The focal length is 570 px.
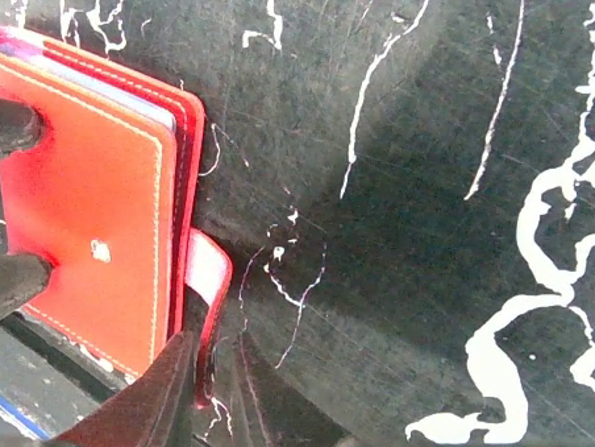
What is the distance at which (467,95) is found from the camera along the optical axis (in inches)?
4.88

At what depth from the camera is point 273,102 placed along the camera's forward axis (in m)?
0.144

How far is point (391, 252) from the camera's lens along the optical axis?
0.484 feet

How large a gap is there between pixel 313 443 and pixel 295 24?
0.094m

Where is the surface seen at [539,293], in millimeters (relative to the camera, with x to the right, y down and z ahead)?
(54, 16, 136)

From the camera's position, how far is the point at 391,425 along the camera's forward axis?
173 millimetres

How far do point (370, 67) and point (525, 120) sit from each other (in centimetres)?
3.3

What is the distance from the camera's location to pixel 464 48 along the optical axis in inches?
4.75

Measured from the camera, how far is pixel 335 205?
0.149m

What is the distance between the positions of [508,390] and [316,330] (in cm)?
5.3

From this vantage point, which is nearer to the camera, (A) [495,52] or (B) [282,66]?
(A) [495,52]

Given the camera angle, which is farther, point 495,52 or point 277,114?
point 277,114

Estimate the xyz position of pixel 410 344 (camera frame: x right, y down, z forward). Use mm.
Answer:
(30, 33, 157)

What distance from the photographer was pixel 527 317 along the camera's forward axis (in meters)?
0.139

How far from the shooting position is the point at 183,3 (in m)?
0.142

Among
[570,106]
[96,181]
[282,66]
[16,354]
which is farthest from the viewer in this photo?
[16,354]

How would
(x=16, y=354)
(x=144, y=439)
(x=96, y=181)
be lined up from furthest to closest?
(x=16, y=354)
(x=96, y=181)
(x=144, y=439)

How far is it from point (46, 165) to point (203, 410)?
109 millimetres

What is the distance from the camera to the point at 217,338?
0.626 ft

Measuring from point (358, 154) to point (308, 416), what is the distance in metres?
0.071

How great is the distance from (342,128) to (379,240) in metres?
0.030

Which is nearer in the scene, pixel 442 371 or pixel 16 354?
pixel 442 371

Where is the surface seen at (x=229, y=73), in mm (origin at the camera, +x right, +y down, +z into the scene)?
(-17, -37, 145)
